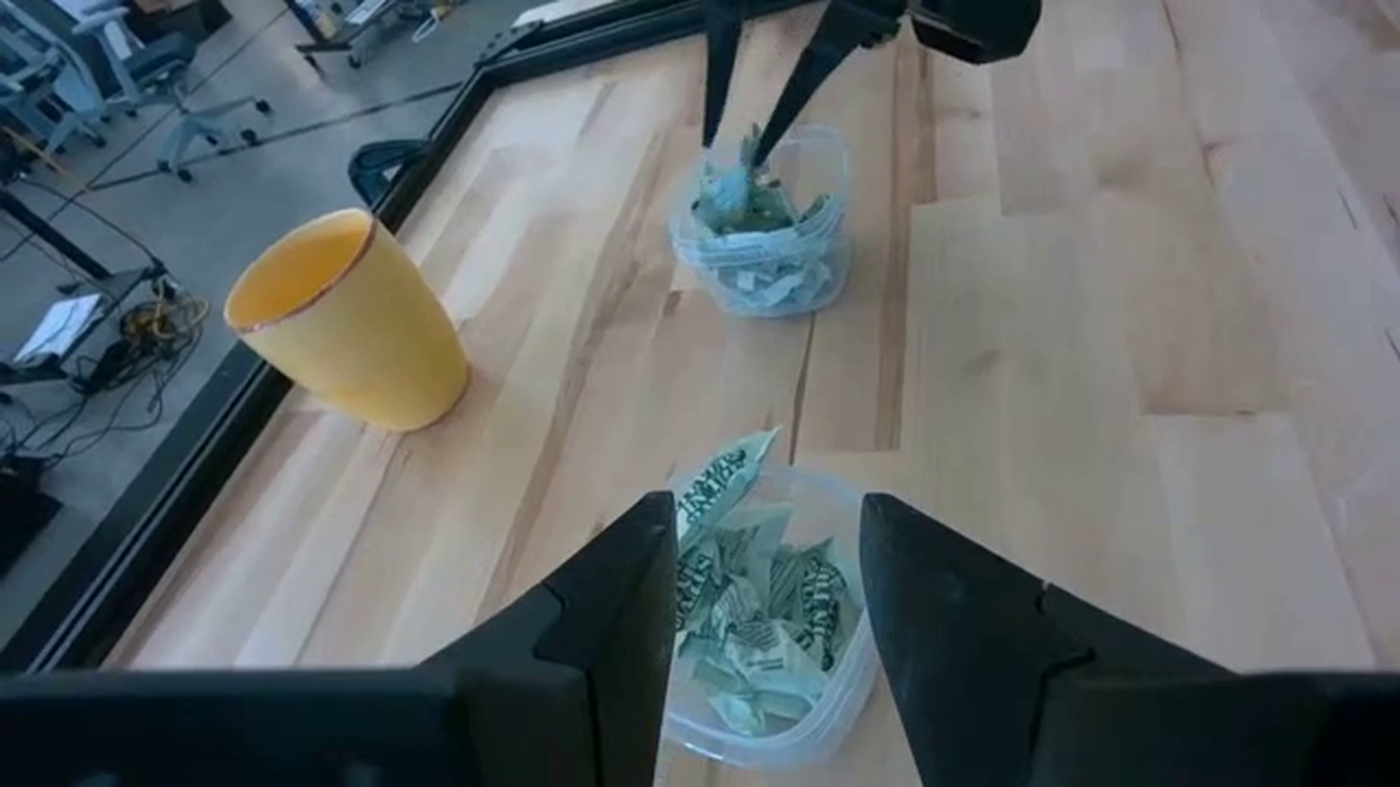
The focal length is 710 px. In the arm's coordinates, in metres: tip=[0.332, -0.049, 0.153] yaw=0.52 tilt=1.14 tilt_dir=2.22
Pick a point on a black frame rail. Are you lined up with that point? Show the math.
Black frame rail: at (66, 637)
Spot straight below the gripper: below the picture
Gap right in the picture: about -0.401 m
Gap up in the picture: about 0.104 m
Picture right, in the arm's axes = (cos(yaw), sin(yaw)) = (cos(0.52), sin(0.52)) = (0.868, 0.497)
Picture up, in the arm's axes = (-sin(yaw), cos(yaw)) = (-0.497, 0.868)
Move = gap right * picture right + gap up * picture up = -0.401 * (0.868, 0.497) + 0.104 * (-0.497, 0.868) = (-0.400, -0.109) m
Goal = tip + move = (0.332, -0.049) + (-0.400, -0.109) = (-0.068, -0.158) m
Length of the move = sqrt((-0.400)^2 + (-0.109)^2) = 0.415 m
Lined up (within 0.02 m)? 0.415 >= 0.02, so no
